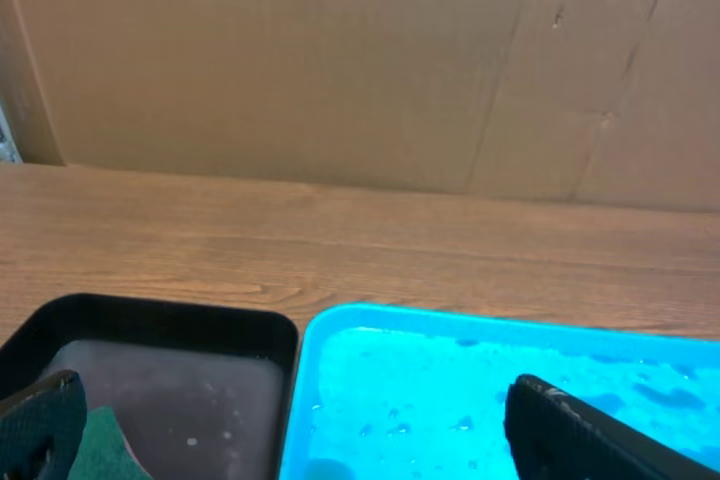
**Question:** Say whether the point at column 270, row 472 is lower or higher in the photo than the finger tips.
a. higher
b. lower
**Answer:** b

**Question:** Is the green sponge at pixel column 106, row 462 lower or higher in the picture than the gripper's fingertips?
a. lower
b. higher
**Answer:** a

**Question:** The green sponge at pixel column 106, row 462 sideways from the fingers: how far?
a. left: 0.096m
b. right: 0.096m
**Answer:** a

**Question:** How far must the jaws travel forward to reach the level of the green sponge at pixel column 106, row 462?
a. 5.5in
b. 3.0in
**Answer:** b

